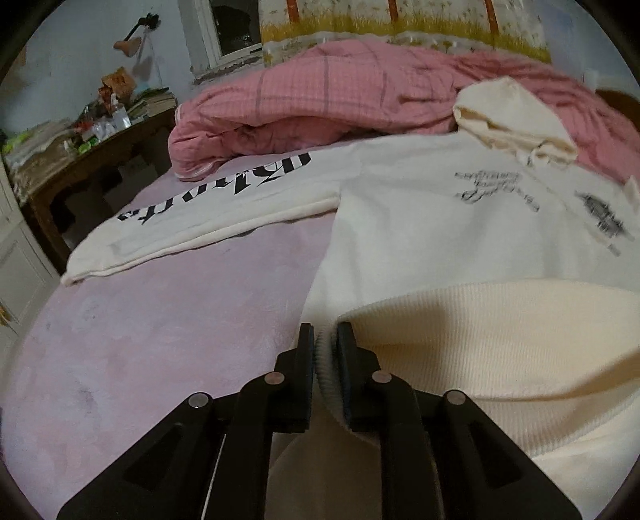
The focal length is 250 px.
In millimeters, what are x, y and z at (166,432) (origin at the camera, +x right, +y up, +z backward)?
(-42, -46, -47)

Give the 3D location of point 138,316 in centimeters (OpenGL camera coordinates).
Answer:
(-16.0, -4.4, -17.3)

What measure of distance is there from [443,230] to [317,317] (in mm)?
123

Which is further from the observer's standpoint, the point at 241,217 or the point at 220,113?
the point at 220,113

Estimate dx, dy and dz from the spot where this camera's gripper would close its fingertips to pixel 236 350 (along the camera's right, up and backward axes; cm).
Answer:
(-4.9, -1.6, -0.8)

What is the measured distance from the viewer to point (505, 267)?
14.0 centimetres

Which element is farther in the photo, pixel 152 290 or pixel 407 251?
pixel 152 290

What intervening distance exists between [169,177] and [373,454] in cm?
64.3

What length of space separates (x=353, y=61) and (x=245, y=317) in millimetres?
486

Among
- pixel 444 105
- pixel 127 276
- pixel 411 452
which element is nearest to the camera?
pixel 411 452

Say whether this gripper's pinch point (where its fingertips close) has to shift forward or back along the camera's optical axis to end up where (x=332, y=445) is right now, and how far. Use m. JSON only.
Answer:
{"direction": "back", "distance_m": 0.042}

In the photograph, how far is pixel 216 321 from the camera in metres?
0.158

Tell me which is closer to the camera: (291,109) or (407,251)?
(407,251)

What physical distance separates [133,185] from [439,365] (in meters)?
1.489

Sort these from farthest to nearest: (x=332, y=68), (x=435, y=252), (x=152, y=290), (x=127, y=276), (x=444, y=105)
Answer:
(x=444, y=105)
(x=332, y=68)
(x=127, y=276)
(x=152, y=290)
(x=435, y=252)

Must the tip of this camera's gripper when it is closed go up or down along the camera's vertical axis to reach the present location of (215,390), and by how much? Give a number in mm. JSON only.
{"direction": "down", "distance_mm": 36}

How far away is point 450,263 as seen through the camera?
151 millimetres

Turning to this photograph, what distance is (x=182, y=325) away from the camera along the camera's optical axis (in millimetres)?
159

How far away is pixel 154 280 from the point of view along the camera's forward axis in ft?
0.679

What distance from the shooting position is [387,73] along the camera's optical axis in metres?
0.355

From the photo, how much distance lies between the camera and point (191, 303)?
0.174 m

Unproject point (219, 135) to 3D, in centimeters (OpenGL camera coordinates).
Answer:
(-19.1, 25.5, -39.9)

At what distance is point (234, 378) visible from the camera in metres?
0.125

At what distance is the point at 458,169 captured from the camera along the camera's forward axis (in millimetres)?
271

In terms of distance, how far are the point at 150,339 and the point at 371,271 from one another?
173mm

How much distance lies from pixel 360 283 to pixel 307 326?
1.92 inches

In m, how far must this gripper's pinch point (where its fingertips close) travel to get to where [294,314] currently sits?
0.027
